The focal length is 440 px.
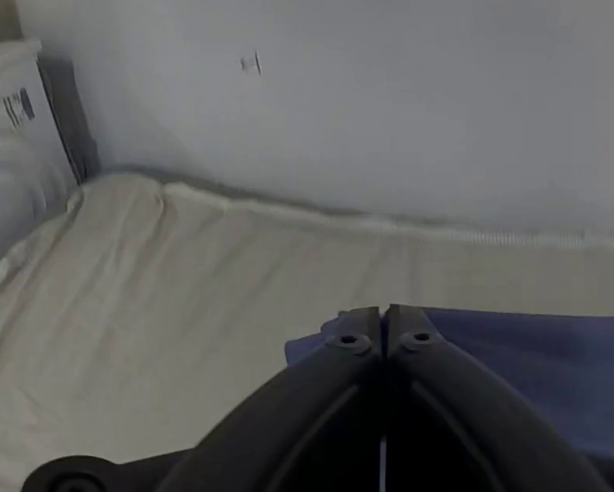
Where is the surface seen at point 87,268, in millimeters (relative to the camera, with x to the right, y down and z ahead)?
(-378, 59, 725)

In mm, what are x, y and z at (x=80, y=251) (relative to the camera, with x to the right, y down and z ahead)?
(-411, 32, 759)

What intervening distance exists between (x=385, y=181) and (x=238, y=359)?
46.4 centimetres

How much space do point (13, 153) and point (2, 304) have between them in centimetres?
47.0

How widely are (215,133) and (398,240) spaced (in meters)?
0.513

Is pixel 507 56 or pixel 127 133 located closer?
pixel 507 56

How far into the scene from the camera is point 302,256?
70.8 centimetres

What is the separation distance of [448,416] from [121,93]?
117.2 centimetres

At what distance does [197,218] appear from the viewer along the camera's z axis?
806 mm

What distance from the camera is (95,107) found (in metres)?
1.136

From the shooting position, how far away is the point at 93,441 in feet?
1.614

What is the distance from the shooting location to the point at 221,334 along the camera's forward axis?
607mm

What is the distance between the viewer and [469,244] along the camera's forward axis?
2.211 ft

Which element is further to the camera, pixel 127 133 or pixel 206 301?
pixel 127 133

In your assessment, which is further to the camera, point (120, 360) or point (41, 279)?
point (41, 279)

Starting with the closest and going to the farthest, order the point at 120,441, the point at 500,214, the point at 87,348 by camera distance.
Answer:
the point at 120,441 → the point at 87,348 → the point at 500,214

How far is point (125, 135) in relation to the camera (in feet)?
3.761

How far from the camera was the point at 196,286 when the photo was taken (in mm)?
680

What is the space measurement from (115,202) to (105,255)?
0.532ft

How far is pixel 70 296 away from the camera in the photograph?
0.680 m

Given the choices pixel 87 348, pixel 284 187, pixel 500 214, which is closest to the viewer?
pixel 87 348

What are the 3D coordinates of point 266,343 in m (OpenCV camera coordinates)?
(-0.055, 0.131, 0.590)

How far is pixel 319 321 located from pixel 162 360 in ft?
0.714
